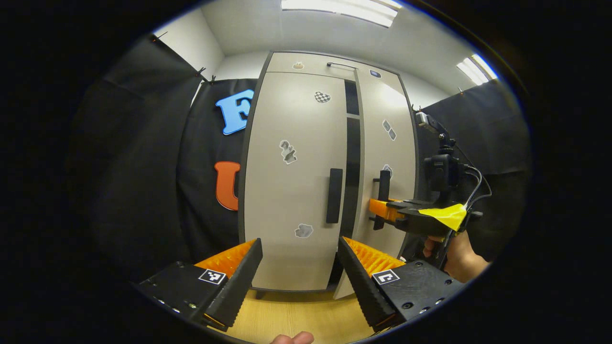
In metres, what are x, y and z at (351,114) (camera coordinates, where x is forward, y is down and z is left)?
(0.388, -0.189, -0.131)

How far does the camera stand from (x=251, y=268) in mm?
102

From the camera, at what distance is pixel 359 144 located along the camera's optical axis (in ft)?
1.260

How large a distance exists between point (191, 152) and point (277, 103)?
2.049ft

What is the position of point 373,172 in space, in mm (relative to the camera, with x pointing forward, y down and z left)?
(343, -3, -164)

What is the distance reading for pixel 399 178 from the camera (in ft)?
1.192

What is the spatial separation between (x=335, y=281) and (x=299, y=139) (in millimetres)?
514

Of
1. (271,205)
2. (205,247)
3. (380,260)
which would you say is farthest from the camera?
(205,247)

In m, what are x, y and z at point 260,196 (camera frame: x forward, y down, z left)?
(0.354, 0.061, 0.108)

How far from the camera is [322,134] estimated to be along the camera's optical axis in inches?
14.75

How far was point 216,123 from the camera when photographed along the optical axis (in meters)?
0.711

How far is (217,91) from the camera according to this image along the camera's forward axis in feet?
2.347

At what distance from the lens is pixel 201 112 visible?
675mm

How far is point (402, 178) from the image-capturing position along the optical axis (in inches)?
14.40

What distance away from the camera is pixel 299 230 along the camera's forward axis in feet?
1.200

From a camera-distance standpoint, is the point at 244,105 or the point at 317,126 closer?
the point at 317,126

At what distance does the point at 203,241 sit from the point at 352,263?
913mm

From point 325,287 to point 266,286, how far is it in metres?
0.198

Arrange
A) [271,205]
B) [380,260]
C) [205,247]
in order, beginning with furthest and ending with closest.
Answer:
[205,247], [271,205], [380,260]

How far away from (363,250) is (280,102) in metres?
0.403

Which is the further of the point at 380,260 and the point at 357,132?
the point at 357,132

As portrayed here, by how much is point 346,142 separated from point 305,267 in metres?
0.415
